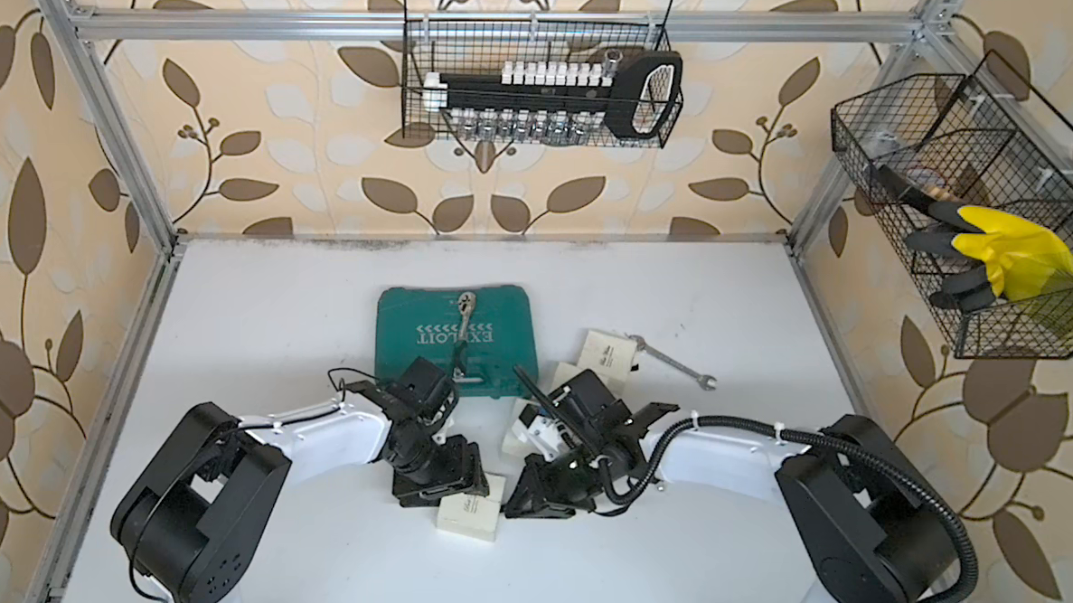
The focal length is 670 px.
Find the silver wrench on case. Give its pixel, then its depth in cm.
(465, 303), 104.8 cm
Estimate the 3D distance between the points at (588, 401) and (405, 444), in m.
0.215
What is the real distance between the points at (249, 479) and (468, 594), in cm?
48.9
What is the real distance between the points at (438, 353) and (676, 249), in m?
0.521
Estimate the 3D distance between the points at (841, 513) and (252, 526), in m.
0.425
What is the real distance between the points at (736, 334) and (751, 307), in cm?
7.0
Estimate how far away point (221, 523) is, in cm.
47.7
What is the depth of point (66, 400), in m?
0.969
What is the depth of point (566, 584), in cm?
84.1
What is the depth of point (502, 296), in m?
1.083
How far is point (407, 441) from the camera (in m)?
0.714
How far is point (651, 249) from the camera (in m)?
1.226
